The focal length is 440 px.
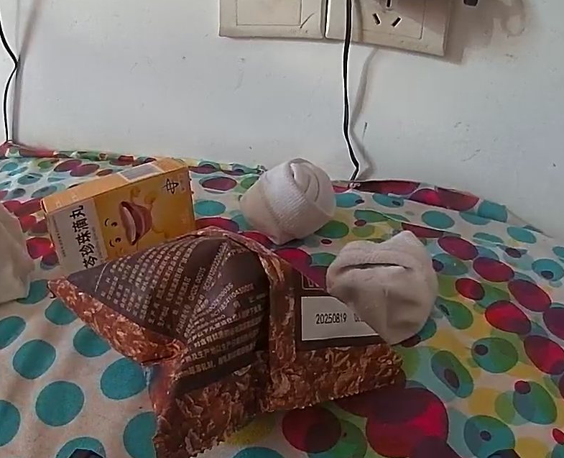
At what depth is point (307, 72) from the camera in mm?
324

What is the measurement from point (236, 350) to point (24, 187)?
345 millimetres

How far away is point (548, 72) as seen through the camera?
0.259m

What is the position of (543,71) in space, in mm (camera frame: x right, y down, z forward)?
(178, -121, 260)

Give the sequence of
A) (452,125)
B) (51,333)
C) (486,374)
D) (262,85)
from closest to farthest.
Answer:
(486,374)
(51,333)
(452,125)
(262,85)

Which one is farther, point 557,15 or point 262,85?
point 262,85

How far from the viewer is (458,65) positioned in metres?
0.283

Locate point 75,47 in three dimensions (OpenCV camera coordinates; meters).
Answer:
(-0.197, -0.186, 0.375)

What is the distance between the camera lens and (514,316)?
0.216 m

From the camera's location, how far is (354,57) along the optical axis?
30.6 centimetres

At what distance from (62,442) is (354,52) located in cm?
29.9

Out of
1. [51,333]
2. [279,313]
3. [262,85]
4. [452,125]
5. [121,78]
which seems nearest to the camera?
[279,313]

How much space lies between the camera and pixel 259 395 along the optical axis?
13.1cm

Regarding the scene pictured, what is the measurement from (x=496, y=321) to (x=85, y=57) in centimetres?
40.5

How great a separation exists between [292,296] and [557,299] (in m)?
0.188

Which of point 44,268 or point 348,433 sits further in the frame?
point 44,268

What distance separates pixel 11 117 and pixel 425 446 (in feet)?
1.728

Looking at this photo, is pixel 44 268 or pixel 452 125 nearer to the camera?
pixel 44 268

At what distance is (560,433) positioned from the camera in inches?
5.86

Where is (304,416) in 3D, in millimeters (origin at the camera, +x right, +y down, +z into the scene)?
(9, 73, 162)

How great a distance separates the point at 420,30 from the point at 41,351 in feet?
0.987

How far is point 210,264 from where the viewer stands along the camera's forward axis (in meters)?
0.144

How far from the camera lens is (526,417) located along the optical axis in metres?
0.158
